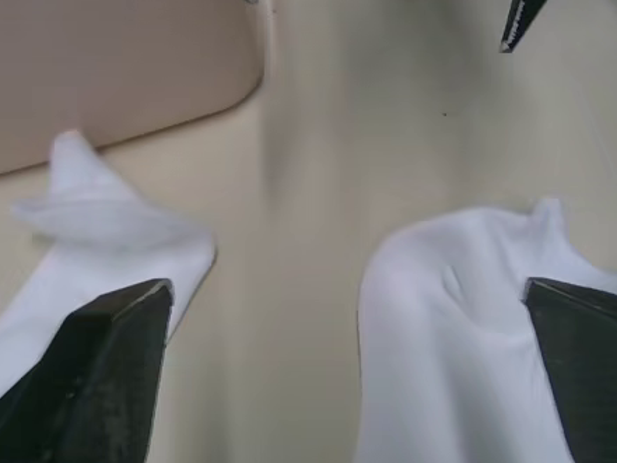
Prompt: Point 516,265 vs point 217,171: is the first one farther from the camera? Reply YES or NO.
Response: NO

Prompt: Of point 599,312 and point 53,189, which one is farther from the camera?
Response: Point 53,189

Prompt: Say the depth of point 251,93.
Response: 27.4 cm

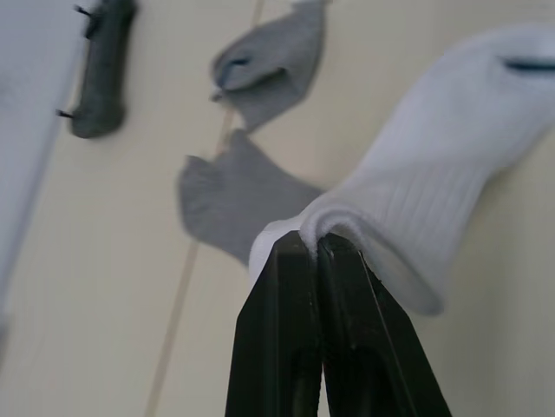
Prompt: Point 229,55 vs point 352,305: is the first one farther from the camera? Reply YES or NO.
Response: YES

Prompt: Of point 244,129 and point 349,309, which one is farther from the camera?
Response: Point 244,129

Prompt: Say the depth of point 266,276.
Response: 7.2 cm

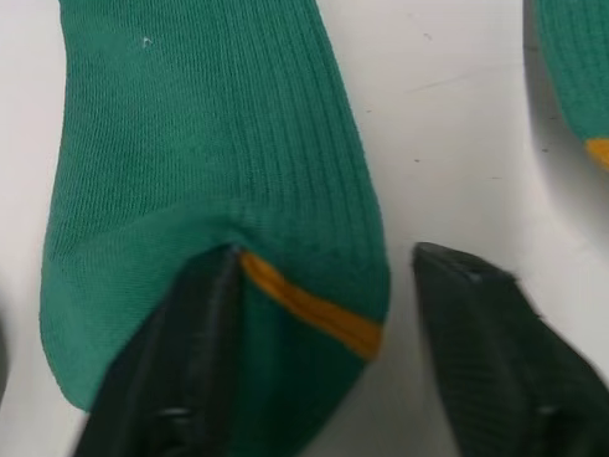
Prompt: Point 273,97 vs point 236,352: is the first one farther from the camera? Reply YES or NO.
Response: YES

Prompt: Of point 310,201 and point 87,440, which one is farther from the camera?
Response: Point 310,201

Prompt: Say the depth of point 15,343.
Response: 12.4 cm

